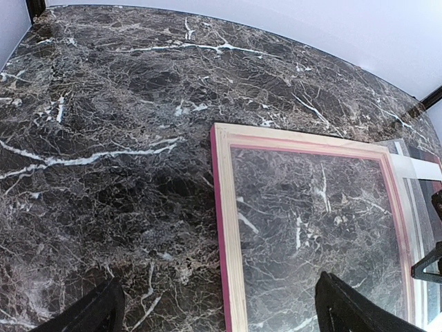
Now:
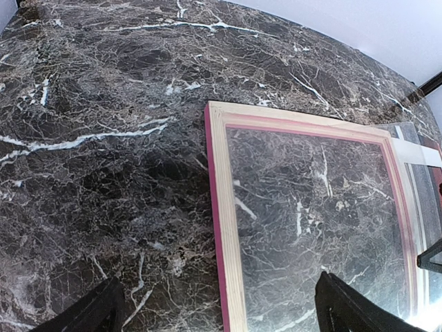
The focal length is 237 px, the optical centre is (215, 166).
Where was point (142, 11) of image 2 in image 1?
[152, 32]
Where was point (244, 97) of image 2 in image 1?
[248, 118]
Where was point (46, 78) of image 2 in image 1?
[61, 96]
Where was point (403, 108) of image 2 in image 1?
[403, 124]
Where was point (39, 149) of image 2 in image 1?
[55, 164]
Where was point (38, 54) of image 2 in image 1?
[53, 72]
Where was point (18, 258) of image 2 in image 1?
[35, 265]
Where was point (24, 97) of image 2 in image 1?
[40, 114]
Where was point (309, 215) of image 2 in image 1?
[308, 229]
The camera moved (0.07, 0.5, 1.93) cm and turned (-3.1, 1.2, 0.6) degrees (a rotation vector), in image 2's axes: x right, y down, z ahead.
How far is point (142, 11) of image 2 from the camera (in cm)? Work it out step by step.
Same point in image 1: (152, 32)
Lens distortion: too large to triangulate
Depth ≈ 29.6 cm
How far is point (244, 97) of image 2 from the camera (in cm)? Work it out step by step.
Same point in image 1: (248, 118)
Lens distortion: small
Without the rotation = (248, 118) rotated by (3.1, -1.2, -0.6) degrees = (243, 104)
Disparity in y = 104 − 97 = 7 px, too small to triangulate
Depth ≈ 28.4 cm
